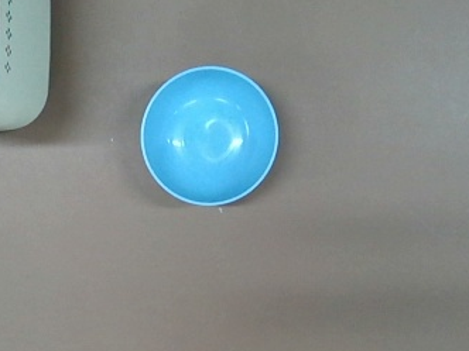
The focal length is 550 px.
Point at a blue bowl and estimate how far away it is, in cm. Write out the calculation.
Position in the image: (209, 121)
Edge pixels: (209, 66), (209, 205)
Apparent size = 205 − 66 = 139 px
True size ≈ 14.0 cm
Depth = focal length × true size / apparent size = 550 × 14.0 / 139 = 55.4 cm
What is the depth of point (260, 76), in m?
0.579
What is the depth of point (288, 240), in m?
0.606
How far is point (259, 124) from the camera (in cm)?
56.1
